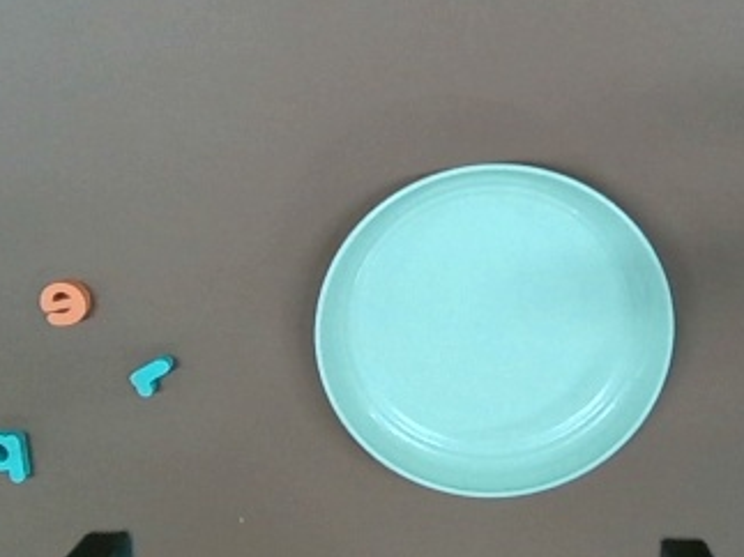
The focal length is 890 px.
How broad is the blue plate?
Answer:
199 mm
